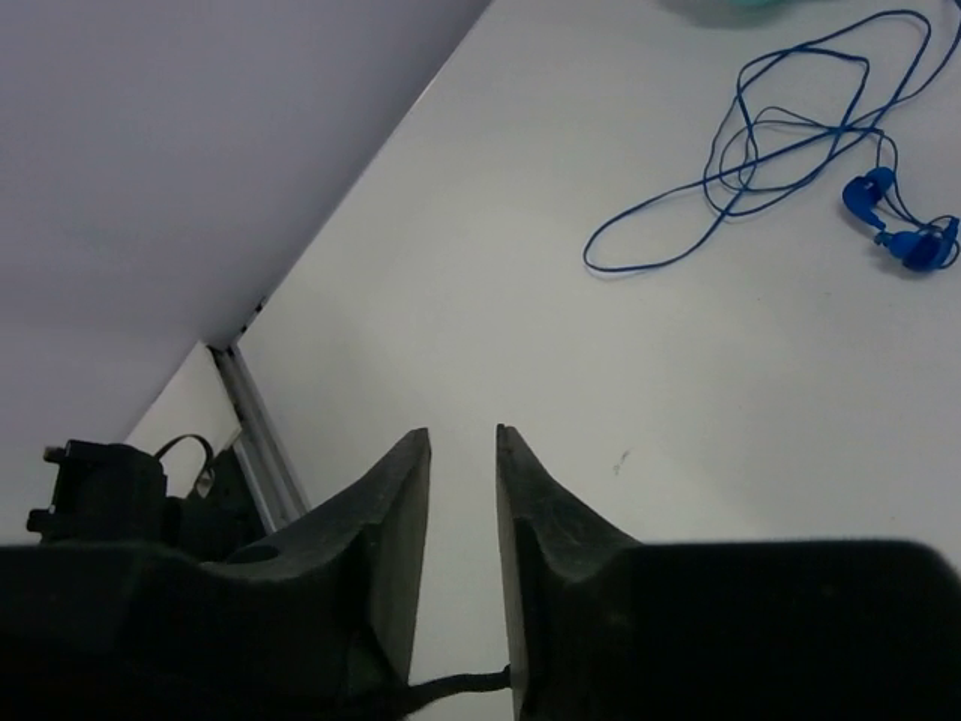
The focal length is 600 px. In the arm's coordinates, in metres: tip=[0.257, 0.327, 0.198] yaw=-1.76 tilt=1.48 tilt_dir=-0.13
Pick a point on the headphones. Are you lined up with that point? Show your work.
Headphones: pixel (928, 248)
Going straight down, the gripper lands at: (697, 578)
Error right in the image ≈ 0.132 m
Error up in the image ≈ 0.111 m
Image right, in the arm's axes = (cos(yaw), sin(yaw)) = (cos(-1.76), sin(-1.76)) = (-0.188, -0.982)
Image up, in the arm's axes = (-sin(yaw), cos(yaw)) = (0.982, -0.188)
Move = error right × image right + error up × image up = 0.132 × (-0.188, -0.982) + 0.111 × (0.982, -0.188) = (0.084, -0.150) m
Target = tip + move = (0.257, 0.327) + (0.084, -0.150) = (0.341, 0.177) m
Length of the move = √(0.084² + (-0.150)²) = 0.172 m
Lined up (within 0.02 m)? 0.172 ≥ 0.02, so no
